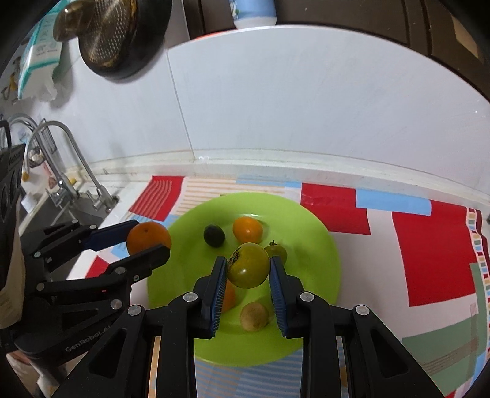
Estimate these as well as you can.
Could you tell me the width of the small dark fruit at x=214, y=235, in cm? Roughly 2.8 cm.
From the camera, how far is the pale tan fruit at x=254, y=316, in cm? Somewhere near 14.5 cm.
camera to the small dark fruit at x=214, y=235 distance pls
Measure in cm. Close to 21.9 cm.
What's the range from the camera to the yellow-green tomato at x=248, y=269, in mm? Estimated at 102 mm.
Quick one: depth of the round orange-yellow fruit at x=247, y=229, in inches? Roughly 8.3 in.
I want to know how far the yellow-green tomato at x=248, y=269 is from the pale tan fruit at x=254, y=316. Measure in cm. My estimate is 7.2 cm.
